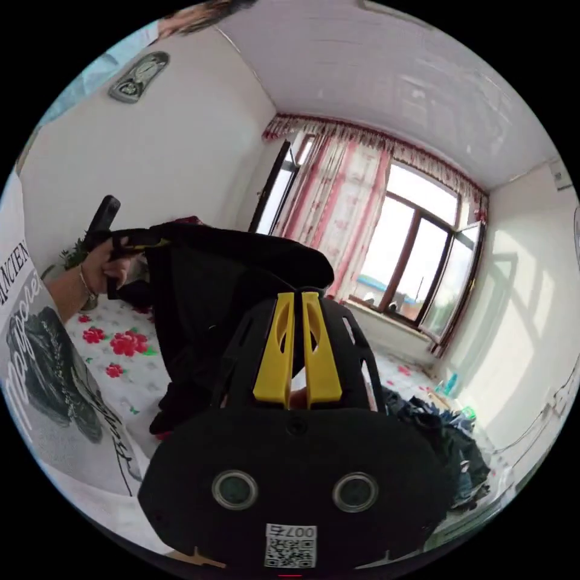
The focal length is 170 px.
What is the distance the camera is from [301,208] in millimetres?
1918

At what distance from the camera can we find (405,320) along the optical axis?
6.630 feet

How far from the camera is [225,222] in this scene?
2021mm

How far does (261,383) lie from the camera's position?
2.49 inches

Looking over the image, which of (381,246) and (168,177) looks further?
(381,246)

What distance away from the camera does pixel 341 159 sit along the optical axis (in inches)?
66.37

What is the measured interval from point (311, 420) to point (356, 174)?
7.937ft

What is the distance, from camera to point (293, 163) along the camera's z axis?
185.7cm

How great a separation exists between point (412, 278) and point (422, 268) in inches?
7.75

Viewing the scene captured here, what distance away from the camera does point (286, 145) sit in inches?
57.72

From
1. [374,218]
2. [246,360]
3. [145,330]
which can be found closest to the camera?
[246,360]

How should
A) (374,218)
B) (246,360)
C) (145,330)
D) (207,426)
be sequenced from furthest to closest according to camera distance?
(374,218), (145,330), (246,360), (207,426)

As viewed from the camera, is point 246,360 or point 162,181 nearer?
point 246,360

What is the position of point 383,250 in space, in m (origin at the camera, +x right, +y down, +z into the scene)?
(1.210, -0.592, 1.960)

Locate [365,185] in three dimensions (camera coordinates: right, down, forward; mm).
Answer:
(932, -1354, 1705)

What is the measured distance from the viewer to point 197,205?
1476mm

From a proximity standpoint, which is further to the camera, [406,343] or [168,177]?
[406,343]

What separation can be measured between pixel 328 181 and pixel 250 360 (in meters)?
2.281

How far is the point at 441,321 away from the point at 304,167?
9.242 feet

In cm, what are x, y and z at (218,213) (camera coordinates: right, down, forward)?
(-87.5, -100.4, 181.8)

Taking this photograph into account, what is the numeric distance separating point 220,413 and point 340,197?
224.1 cm

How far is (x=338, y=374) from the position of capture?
65 millimetres

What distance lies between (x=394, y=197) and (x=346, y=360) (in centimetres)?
255.2
